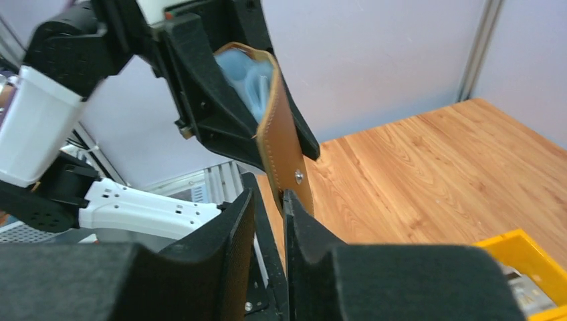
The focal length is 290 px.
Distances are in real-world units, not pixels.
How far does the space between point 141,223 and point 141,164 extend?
1.152 feet

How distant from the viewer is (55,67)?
0.828 ft

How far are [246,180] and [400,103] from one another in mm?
497

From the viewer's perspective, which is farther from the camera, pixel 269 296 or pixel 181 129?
pixel 269 296

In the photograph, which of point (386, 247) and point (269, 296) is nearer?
point (386, 247)

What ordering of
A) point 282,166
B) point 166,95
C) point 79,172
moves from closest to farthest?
point 282,166 → point 79,172 → point 166,95

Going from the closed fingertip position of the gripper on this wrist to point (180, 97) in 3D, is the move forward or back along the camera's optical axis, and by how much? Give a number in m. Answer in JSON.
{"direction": "forward", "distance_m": 0.061}

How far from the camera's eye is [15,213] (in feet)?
1.19

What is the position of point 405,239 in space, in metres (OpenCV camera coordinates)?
(0.243, 0.156, 0.557)

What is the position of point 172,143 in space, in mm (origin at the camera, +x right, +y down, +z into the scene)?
(-271, -38, 716)

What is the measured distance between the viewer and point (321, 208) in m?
0.64

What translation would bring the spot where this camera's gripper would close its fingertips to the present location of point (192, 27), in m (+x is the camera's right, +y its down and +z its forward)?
(-0.047, -0.098, 0.022)

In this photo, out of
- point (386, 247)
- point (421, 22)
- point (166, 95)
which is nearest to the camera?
point (386, 247)

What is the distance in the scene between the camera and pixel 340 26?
64.8 cm

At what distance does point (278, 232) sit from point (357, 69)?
448 mm

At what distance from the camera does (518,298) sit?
43.4 cm

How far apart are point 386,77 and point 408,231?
41.6cm

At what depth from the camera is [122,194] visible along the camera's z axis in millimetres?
424

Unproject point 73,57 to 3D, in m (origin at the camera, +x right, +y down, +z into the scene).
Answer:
(-0.178, -0.087, 0.244)

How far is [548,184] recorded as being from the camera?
601 millimetres

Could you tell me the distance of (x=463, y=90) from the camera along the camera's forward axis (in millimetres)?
867

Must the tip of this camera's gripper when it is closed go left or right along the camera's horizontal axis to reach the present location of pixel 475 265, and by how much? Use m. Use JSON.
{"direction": "right", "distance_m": 0.028}

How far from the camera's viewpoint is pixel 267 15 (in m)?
0.59

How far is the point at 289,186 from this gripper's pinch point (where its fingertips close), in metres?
0.01

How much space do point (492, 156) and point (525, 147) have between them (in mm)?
90

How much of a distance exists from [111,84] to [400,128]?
2.354ft

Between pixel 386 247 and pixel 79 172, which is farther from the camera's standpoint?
pixel 79 172
